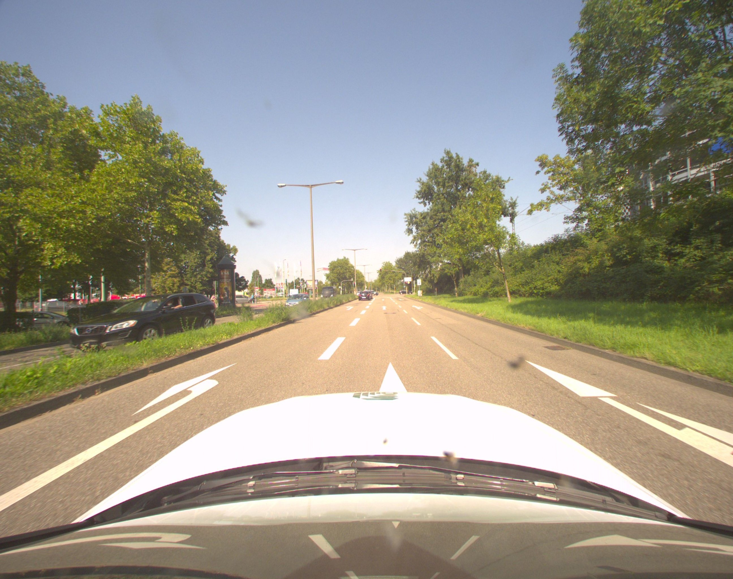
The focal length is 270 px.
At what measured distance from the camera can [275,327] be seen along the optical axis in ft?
36.1

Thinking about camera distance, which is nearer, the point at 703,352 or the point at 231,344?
the point at 703,352

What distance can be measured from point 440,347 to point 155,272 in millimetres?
22470

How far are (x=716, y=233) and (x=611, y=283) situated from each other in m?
4.25

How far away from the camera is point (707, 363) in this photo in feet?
13.9

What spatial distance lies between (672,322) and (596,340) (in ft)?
9.73

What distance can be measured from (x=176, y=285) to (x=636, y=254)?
252 feet

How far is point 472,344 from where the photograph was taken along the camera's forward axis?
7463 mm

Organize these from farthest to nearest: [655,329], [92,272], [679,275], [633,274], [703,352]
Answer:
[92,272] → [633,274] → [679,275] → [655,329] → [703,352]

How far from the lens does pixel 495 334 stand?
8939 millimetres

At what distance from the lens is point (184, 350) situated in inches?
245

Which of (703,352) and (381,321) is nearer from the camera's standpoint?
(703,352)

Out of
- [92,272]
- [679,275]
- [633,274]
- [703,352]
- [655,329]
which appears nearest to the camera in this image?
[703,352]

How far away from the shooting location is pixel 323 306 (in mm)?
20697

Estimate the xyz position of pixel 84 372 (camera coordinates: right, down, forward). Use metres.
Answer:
(-4.55, 1.33, 4.35)

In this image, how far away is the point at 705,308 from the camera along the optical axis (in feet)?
29.2

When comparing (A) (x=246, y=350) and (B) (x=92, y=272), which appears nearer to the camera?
(A) (x=246, y=350)

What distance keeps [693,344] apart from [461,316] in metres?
9.66

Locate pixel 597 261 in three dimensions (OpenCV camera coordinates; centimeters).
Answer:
(1282, -145, 1555)

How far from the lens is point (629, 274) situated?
1313cm

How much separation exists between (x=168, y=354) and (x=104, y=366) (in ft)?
3.70

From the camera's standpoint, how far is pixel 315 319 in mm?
14482

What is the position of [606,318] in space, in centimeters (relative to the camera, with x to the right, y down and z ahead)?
(799, 101, 932)
